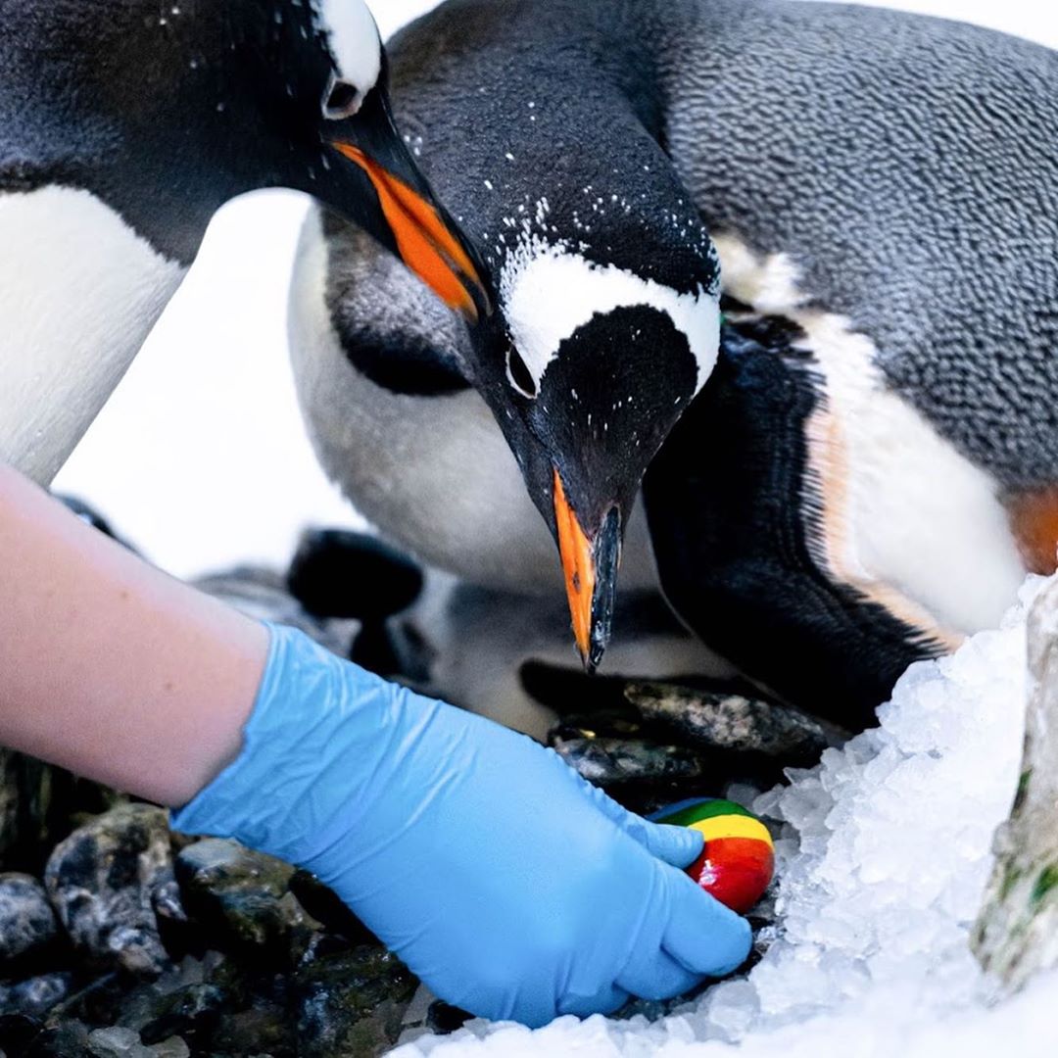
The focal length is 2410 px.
In this image, which is closer: the blue nitrile glove @ (465, 846) or the dark pebble @ (353, 577)? Tell me briefly.
Answer: Looks like the blue nitrile glove.
The rainbow painted egg @ (727, 850) is how far from the camera? Tell me briefly.
Answer: I'd say 81 centimeters.
Is the wet rock @ (728, 722) less than 70 centimeters out from the lens? (yes/no)
Answer: no
What's the distance to the spot at (964, 683) from the camera position? Tell me briefly.
Answer: About 81 centimeters from the camera.
How far is the spot at (977, 833) from me, looking through this camera? Tell me briefly.
Answer: 74 centimeters.
What is the depth value of the spot at (418, 245)? Tell me briefly.
Answer: Depth: 85 centimeters.
I need to know: is the spot at (841, 331) over 36 centimeters from the camera? (yes/no)
Answer: yes
